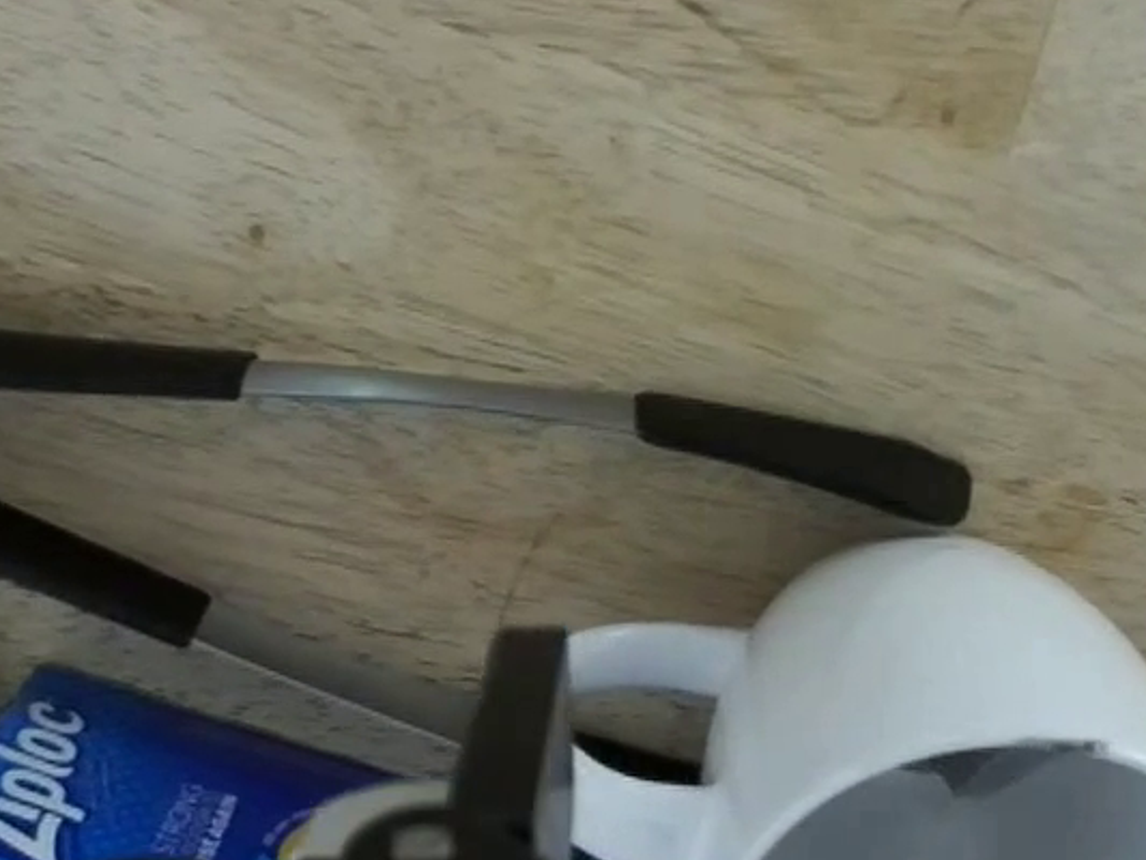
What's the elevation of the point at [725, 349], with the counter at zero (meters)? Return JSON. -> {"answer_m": 0.000}
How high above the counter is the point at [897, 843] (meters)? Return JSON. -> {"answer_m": 0.037}
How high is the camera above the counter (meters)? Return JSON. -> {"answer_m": 0.309}
